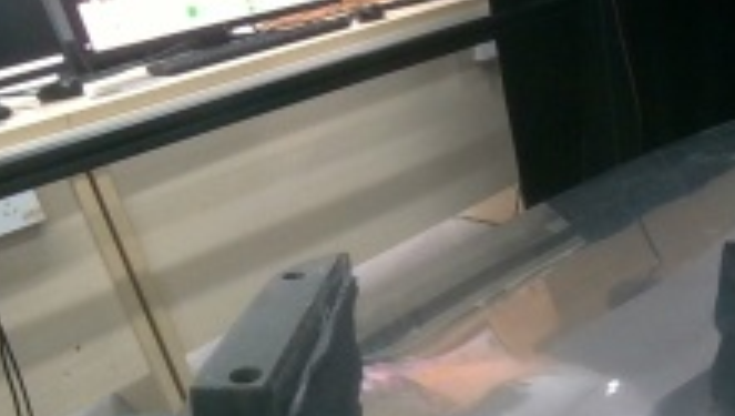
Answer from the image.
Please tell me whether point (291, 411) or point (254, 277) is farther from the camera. That would be point (254, 277).
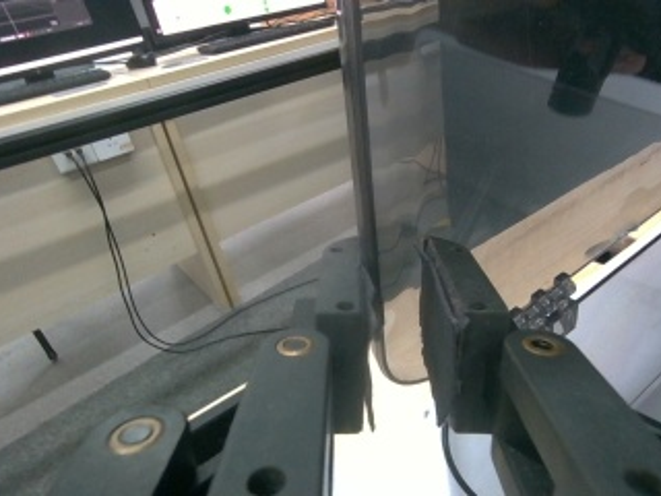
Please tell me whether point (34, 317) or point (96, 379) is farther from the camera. That would be point (96, 379).
